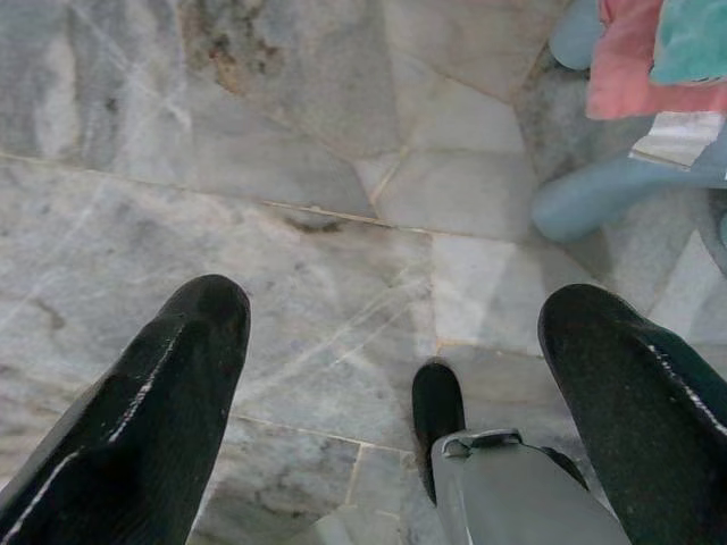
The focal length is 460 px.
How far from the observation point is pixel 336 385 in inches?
26.61

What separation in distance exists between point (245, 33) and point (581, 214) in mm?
562

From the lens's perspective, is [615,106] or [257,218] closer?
[615,106]

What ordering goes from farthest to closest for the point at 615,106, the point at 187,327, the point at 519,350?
the point at 519,350
the point at 615,106
the point at 187,327

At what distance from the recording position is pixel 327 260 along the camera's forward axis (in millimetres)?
687

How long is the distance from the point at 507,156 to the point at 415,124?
14.4cm

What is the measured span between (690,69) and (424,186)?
1.425 ft

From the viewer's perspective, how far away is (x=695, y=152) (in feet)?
1.202

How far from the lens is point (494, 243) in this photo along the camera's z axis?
2.225 ft

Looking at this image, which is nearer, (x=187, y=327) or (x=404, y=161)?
(x=187, y=327)

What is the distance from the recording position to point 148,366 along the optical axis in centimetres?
6.5

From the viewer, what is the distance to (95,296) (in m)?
0.705

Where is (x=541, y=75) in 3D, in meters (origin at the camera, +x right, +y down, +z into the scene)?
(0.256, -0.298, 0.690)

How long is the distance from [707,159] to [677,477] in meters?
0.403

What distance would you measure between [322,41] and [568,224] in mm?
455

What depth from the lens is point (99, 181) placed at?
71.5 centimetres

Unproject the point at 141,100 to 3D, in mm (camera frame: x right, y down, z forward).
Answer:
(-358, -272, 719)

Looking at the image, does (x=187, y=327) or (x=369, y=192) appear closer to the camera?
(x=187, y=327)

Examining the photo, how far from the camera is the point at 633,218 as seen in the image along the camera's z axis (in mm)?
674

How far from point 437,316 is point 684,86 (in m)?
0.418

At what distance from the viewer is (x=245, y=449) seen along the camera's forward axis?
67.9cm

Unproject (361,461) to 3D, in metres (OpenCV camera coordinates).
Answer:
(-0.012, 0.271, 0.669)

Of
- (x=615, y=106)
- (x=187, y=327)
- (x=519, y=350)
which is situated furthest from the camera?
(x=519, y=350)
